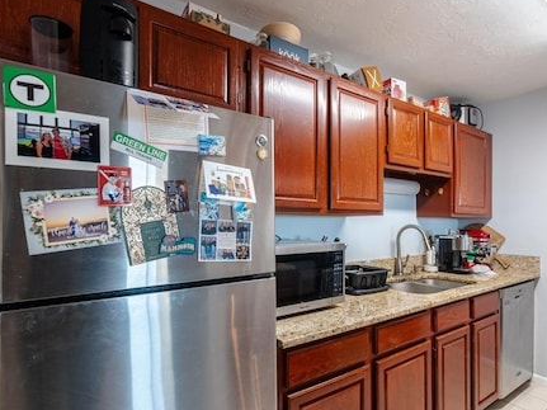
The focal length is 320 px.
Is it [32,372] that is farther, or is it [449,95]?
[449,95]

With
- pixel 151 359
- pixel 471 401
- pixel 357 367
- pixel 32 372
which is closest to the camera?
pixel 32 372

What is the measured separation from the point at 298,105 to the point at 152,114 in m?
0.94

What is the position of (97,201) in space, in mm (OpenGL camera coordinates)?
(-409, 7, -752)

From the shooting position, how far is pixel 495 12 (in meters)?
1.72

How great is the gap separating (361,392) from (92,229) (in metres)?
1.30

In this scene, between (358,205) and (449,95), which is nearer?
(358,205)

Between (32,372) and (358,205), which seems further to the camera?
(358,205)

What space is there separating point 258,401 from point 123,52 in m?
1.12

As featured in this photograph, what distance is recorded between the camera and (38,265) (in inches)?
27.1

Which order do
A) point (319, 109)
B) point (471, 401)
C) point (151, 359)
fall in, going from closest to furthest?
point (151, 359), point (319, 109), point (471, 401)

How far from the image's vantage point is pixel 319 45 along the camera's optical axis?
2064 millimetres

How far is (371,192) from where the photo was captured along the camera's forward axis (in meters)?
1.93

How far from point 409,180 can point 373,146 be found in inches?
30.5

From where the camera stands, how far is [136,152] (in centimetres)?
81

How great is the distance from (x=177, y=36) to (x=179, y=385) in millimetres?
1252

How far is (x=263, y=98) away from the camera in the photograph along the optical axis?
1511 millimetres

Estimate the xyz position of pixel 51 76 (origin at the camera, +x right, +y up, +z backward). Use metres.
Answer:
(-0.49, 0.28, -0.72)

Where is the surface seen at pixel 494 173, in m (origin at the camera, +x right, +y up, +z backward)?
(2.05, 0.29, -3.00)

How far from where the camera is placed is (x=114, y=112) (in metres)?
0.79

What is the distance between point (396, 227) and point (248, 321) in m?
1.97

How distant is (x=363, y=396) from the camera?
1413 mm

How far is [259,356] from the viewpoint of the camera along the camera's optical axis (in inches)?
39.5
